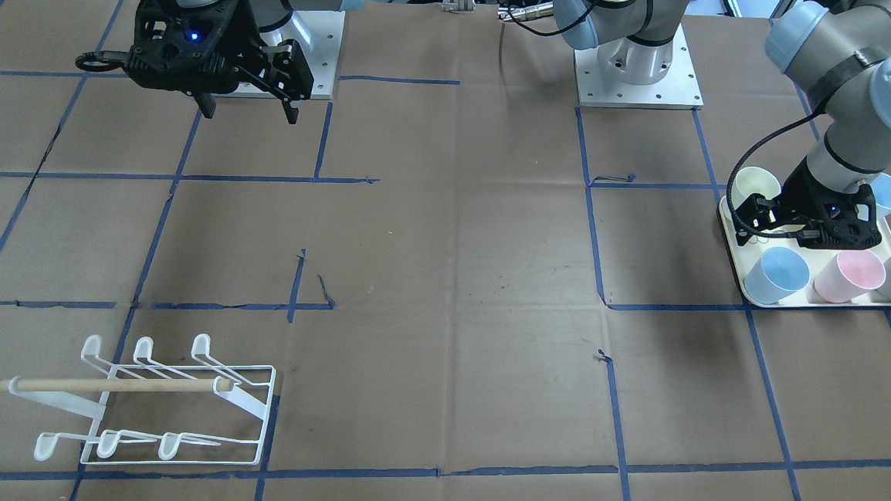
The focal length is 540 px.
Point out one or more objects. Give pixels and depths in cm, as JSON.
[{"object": "white wire cup rack", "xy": [191, 428], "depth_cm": 74.5}]
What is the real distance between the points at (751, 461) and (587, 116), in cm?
65.7
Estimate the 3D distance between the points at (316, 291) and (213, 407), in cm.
21.3
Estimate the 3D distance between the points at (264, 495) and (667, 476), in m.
0.544
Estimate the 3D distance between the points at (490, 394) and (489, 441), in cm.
6.5
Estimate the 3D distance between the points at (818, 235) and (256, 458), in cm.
76.2
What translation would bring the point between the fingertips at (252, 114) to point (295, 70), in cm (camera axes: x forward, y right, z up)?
-7.4, 7.7, 2.8
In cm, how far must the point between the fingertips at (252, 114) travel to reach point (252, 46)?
11.8
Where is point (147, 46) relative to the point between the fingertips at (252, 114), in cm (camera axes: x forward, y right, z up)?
-17.7, -0.4, 1.8
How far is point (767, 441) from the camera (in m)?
0.773
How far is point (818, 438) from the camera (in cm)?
78.1
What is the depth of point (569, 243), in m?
0.917
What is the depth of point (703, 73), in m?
1.144
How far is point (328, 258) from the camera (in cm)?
88.3
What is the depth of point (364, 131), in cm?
102.5
